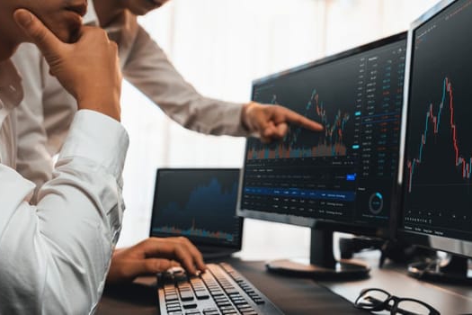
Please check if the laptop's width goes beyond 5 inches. yes
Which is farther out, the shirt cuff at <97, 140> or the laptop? laptop
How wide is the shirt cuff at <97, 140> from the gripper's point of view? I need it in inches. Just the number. 3.2
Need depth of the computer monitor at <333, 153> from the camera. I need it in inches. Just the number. 39.8
